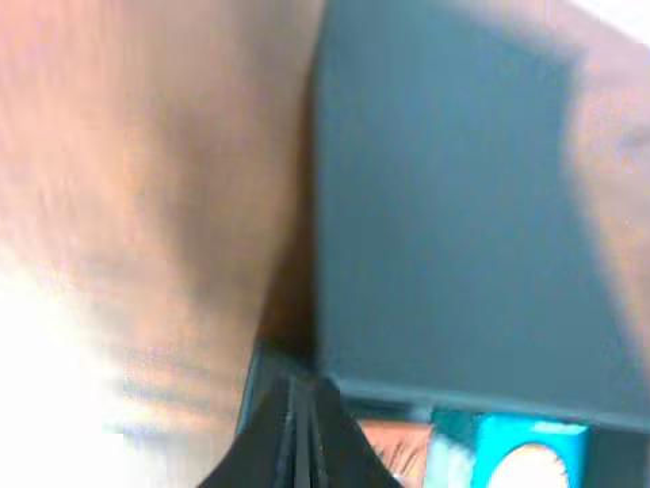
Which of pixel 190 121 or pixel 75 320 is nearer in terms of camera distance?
pixel 75 320

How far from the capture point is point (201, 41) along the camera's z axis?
222 mm

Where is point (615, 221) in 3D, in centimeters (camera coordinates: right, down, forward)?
(22.6, -1.7, 35.3)

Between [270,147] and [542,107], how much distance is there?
0.669 ft

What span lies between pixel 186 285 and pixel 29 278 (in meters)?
0.068

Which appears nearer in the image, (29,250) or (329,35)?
(29,250)

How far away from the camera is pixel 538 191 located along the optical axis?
0.278 meters

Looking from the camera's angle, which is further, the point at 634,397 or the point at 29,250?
the point at 634,397

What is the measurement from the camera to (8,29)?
0.185 meters

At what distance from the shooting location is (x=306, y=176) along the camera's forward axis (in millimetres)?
243

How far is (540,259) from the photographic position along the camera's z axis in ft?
0.804

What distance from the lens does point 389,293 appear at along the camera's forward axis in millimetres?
181

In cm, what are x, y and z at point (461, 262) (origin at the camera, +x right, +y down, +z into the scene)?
(6.4, 0.9, 21.2)

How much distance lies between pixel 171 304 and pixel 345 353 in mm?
98

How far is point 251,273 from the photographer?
0.228 meters

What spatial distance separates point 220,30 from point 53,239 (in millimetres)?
133

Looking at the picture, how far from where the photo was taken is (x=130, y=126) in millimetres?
206

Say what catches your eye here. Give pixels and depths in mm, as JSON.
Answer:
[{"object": "lid", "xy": [459, 244], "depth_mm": 219}]
